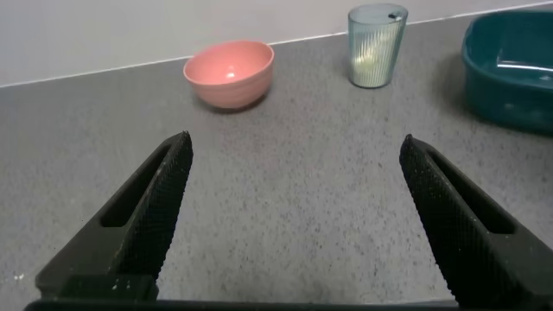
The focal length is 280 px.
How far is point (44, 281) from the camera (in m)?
0.061
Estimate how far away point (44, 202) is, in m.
0.382
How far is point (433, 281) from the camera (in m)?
0.243
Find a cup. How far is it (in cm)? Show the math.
Pixel: (375, 45)
Edges: (349, 46), (399, 46)
Span in pixels = 399 - 349 = 50 px
Actual span ≈ 7.3 cm
Depth = focal length · actual span / span in pixels = 280 · 7.3 / 50 = 40.9 cm
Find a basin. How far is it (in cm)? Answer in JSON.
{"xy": [492, 64], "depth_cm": 43.6}
